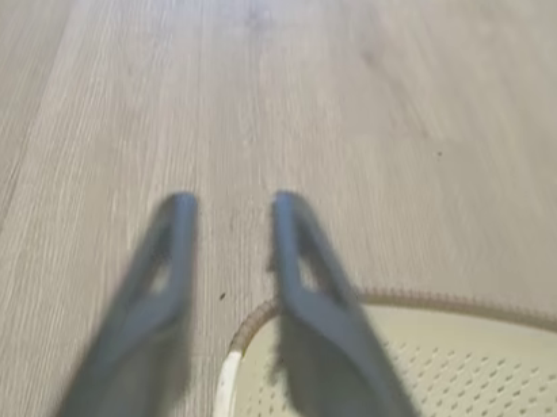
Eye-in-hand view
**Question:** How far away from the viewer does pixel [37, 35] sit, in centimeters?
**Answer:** 86.2 centimeters

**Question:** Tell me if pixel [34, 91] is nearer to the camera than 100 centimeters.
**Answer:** yes

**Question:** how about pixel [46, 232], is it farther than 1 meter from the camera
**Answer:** no

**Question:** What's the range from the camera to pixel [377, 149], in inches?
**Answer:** 32.5 inches

